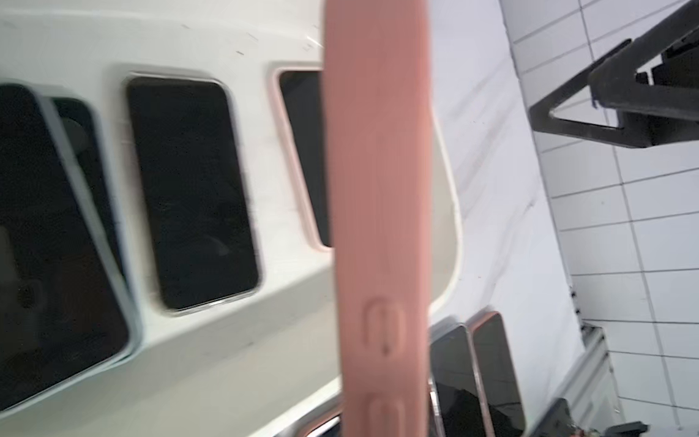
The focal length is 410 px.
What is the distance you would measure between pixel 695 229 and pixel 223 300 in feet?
2.19

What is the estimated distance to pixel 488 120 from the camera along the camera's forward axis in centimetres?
58.6

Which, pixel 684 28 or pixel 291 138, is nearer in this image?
pixel 684 28

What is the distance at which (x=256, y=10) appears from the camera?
33.4cm

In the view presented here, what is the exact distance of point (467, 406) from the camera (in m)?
0.45

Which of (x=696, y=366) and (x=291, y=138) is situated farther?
(x=696, y=366)

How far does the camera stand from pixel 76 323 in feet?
0.74

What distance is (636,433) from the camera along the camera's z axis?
0.43 metres

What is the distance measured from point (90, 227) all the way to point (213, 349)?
10.8 centimetres

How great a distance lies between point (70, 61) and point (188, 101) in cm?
6.8

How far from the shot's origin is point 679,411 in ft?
2.14

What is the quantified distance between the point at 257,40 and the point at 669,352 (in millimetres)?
748

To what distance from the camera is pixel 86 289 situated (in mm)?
232

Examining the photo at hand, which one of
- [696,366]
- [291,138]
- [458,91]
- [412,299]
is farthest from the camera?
[696,366]

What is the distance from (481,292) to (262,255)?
1.023ft

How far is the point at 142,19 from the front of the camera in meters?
0.29

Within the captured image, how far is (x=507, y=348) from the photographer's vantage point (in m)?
0.52

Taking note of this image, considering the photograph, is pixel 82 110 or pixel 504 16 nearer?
pixel 82 110

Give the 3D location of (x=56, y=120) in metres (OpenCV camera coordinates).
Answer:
(-0.161, -0.051, 0.235)

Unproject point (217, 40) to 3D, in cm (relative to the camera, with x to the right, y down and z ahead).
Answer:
(-10.0, -12.8, 32.0)

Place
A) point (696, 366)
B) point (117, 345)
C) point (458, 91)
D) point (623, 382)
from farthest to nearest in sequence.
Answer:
point (623, 382) → point (696, 366) → point (458, 91) → point (117, 345)

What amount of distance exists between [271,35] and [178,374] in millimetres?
257

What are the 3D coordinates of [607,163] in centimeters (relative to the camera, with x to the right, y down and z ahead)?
(42.2, -8.5, 64.8)
